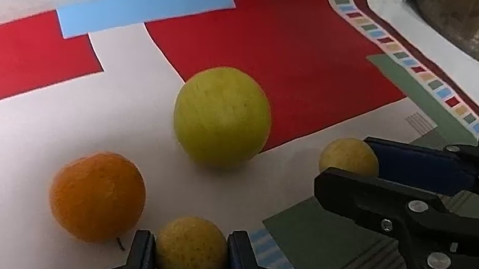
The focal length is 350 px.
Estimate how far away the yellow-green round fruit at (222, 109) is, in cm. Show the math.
Physical span ≈ 4.8 cm
Edges: (222, 67), (222, 167)
Span in pixels = 167 - 67 = 100 px
Distance from the camera = focal length · physical span / span in pixels = 350 · 4.8 / 100 = 16.8 cm
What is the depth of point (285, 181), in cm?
18.4
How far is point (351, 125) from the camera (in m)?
0.22
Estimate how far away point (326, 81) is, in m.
0.25
